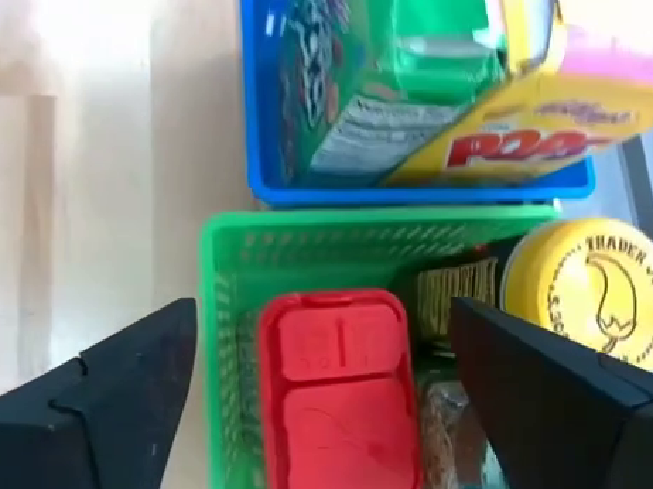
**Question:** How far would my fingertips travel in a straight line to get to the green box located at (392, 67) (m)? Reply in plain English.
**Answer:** The green box located at (392, 67) sits 0.065 m from the gripper's fingertips.

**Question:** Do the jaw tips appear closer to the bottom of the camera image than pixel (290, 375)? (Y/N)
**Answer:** N.

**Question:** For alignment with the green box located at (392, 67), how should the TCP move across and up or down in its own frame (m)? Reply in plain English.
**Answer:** The sideways and vertical offset from the gripper's axis to the green box located at (392, 67) is 0.015 m to the right and 0.057 m up.

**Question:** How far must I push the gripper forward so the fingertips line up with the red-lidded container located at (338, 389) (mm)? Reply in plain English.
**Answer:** Only counting the approach direction, the red-lidded container located at (338, 389) is forward of the fingertip plane by 16 mm.

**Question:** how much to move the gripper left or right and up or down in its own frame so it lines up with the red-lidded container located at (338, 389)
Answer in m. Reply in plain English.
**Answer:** The sideways and vertical offset from the gripper's axis to the red-lidded container located at (338, 389) is 0.004 m to the right and 0.032 m down.

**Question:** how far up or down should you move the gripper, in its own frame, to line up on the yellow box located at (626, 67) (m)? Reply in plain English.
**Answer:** The up/down move of the end effector in its own frame that lines it up with the yellow box located at (626, 67) is 0.057 m up.

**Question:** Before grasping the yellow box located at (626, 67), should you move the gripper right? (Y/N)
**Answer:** Y.

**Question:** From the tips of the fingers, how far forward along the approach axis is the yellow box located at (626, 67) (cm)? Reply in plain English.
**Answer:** The yellow box located at (626, 67) lies ahead of the gripper tips, along the gripper axis, by 3.9 cm.

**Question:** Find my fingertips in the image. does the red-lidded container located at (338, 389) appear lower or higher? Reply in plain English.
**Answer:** In the image, the red-lidded container located at (338, 389) appears lower than the fingertips.

